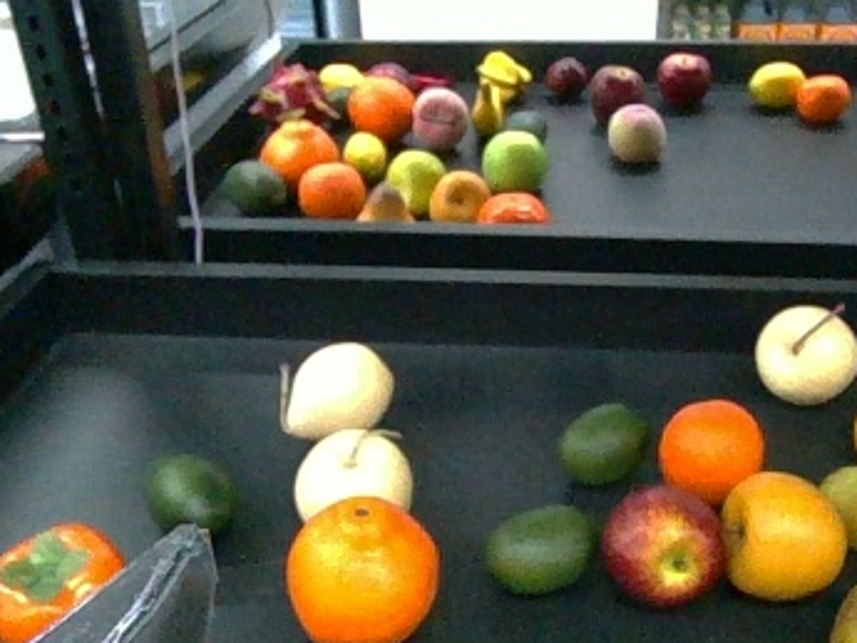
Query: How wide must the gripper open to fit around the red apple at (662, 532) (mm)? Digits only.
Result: 83
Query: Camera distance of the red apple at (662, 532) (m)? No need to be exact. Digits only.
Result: 0.67
